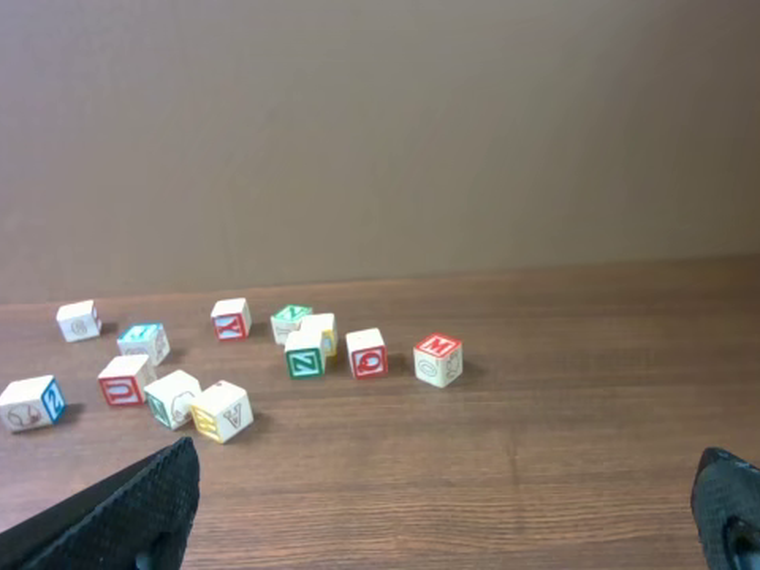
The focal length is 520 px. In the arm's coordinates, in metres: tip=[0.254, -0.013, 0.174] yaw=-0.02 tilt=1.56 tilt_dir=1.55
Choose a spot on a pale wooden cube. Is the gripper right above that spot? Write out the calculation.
Pale wooden cube: at (30, 402)
Spot straight below the gripper: below the picture
Offset right in the picture ≈ -0.327 m
Offset up in the picture ≈ 0.244 m
Picture right, in the arm's axes = (cos(yaw), sin(yaw)) = (cos(-0.02), sin(-0.02)) = (1.000, -0.020)
Picture up, in the arm's axes = (-sin(yaw), cos(yaw)) = (0.020, 1.000)
Move = offset right × picture right + offset up × picture up = -0.327 × (1.000, -0.020) + 0.244 × (0.020, 1.000) = (-0.322, 0.251) m
New position = tip + move = (0.254, -0.013) + (-0.322, 0.251) = (-0.068, 0.238) m
Length of the move = √((-0.322)² + 0.251²) = 0.408 m
Lined up (within 0.02 m)? 0.408 ≥ 0.02, so no
